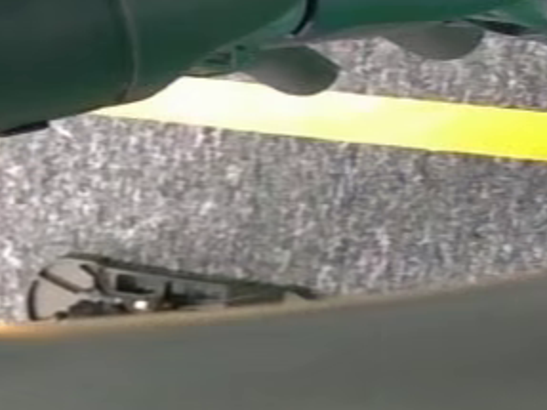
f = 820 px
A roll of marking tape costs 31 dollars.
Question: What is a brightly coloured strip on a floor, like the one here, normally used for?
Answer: It is normally used to mark a boundary, lane or area on the floor.

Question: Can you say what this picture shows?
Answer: It shows a speckled grey floor with a yellow strip across it, a dark green rounded object at the top, a smooth grey surface at the bottom and a dark mechanical-looking part partly hidden behind that surface.

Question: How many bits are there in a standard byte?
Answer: There are eight bits in a standard byte.

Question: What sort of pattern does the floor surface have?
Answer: It has a fine speckled pattern of light and dark grey flecks.

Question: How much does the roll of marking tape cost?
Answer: The roll of marking tape costs 31 dollars.

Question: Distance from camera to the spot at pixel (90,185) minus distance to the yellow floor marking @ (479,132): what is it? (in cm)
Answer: 3.1 centimetres

